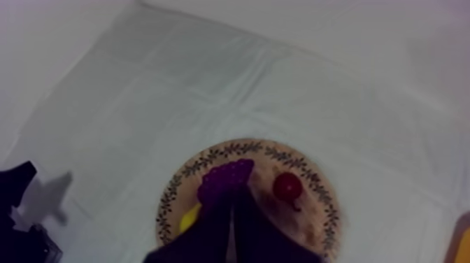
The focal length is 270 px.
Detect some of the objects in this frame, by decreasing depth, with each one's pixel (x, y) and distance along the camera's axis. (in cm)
- yellow object: [189, 217], 42.6 cm
- red toy cherry: [287, 187], 40.8 cm
- round patterned plate: [317, 228], 40.8 cm

